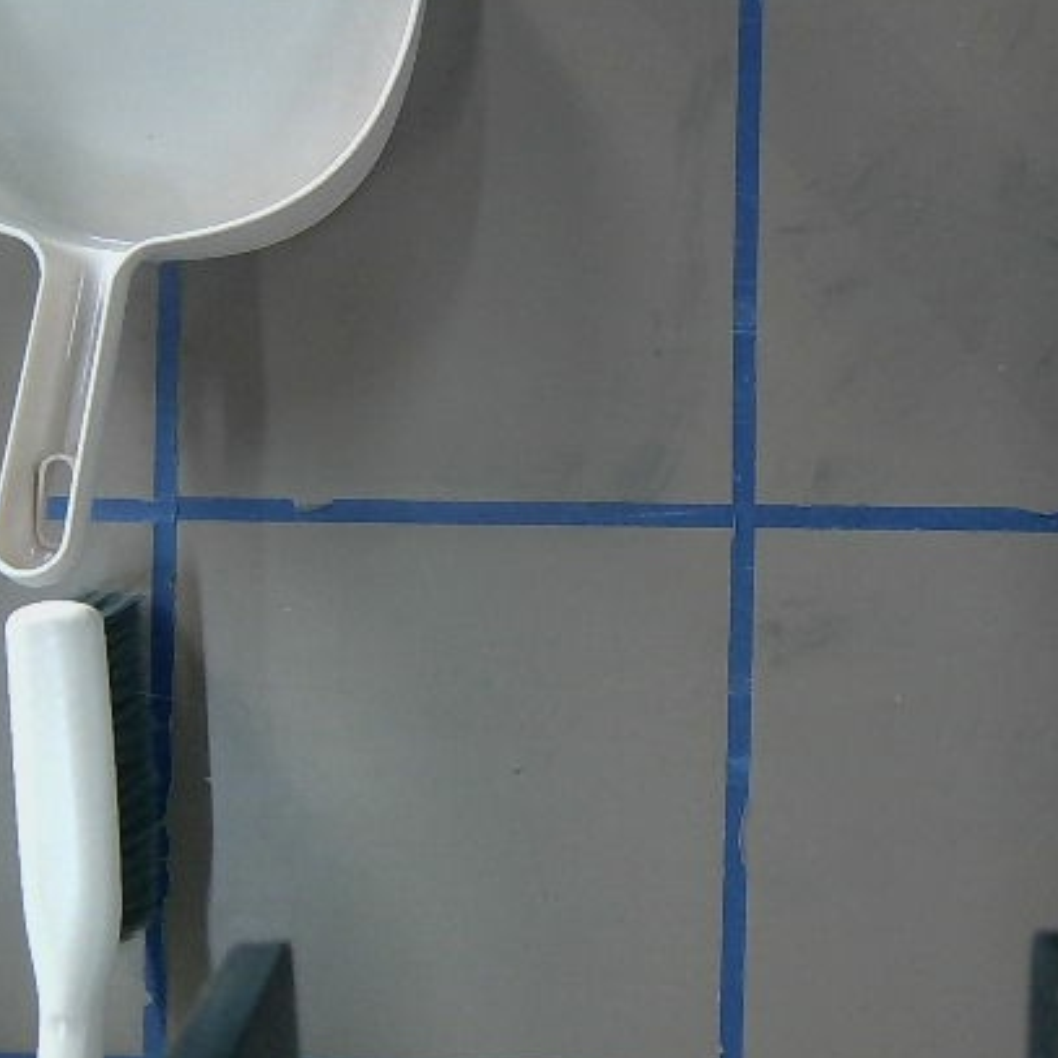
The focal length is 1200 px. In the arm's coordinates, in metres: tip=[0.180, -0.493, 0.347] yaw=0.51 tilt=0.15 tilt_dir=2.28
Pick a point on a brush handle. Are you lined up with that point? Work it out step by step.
Brush handle: pixel (55, 638)
Spot straight below the gripper: (625, 712)
Offset right in the picture ≈ -0.215 m
Offset up in the picture ≈ 0.036 m
Picture right, in the arm's axes = (cos(yaw), sin(yaw)) = (cos(0.51), sin(0.51)) = (0.873, 0.488)
Picture up, in the arm's axes = (-sin(yaw), cos(yaw)) = (-0.488, 0.873)
Move = offset right × picture right + offset up × picture up = -0.215 × (0.873, 0.488) + 0.036 × (-0.488, 0.873) = (-0.205, -0.073) m
Target = tip + move = (0.180, -0.493) + (-0.205, -0.073) = (-0.025, -0.566) m
Distance to move = √((-0.205)² + (-0.073)²) = 0.218 m
Lined up (within 0.02 m)? 0.218 ≥ 0.02, so no
